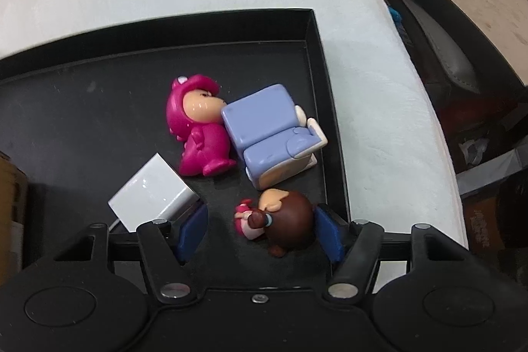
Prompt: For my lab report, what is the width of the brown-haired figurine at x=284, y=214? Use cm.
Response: 2.8 cm

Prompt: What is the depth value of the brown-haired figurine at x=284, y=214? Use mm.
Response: 136 mm

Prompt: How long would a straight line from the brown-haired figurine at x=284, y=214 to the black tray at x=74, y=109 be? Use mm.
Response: 187 mm

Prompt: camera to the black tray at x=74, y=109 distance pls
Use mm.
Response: 199 mm

